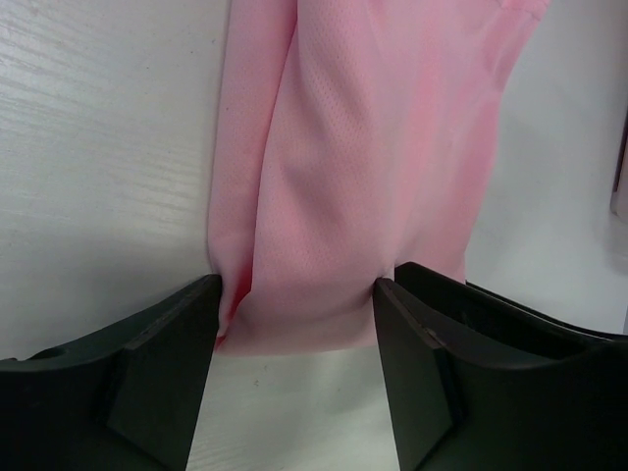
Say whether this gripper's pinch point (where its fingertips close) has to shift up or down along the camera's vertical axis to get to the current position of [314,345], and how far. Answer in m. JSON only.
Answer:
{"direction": "down", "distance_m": 0.027}

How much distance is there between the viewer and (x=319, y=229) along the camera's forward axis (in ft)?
0.446

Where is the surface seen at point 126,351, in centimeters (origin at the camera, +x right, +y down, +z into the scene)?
(-3.7, 2.2, 7.7)

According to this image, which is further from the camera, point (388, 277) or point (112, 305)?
point (388, 277)

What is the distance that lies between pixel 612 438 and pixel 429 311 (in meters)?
0.067

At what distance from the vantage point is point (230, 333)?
14.7 centimetres

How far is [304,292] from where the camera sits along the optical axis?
13.9cm

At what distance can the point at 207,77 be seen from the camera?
0.453 ft

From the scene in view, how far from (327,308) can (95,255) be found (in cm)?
8.3

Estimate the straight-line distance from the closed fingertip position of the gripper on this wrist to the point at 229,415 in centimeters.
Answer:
6.5

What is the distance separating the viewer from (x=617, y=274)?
0.489 metres

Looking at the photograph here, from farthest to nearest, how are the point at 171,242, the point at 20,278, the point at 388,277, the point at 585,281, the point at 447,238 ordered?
1. the point at 585,281
2. the point at 447,238
3. the point at 388,277
4. the point at 171,242
5. the point at 20,278

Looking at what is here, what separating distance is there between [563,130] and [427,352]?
13.49 inches

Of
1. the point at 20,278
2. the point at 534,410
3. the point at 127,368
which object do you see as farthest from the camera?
the point at 20,278

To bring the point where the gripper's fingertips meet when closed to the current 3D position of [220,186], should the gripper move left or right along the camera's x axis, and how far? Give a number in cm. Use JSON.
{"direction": "left", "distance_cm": 2.7}

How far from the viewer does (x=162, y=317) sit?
0.326ft

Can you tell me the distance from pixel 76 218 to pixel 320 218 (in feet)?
0.258

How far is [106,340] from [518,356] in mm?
84

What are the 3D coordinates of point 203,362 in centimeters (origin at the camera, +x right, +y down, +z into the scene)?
(-3.6, 4.1, 13.1)

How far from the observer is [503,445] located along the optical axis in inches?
2.21

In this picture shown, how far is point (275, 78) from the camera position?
140 millimetres

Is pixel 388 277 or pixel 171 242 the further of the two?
pixel 388 277

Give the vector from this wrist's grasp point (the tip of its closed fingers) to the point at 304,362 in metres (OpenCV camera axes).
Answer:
(0.003, 0.041, 0.034)

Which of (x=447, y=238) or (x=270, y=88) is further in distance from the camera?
(x=447, y=238)

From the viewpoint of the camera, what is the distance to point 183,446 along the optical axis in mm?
110

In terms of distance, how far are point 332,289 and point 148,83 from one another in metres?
0.095

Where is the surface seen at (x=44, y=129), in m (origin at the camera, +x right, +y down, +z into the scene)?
(-0.078, -0.033, 0.111)
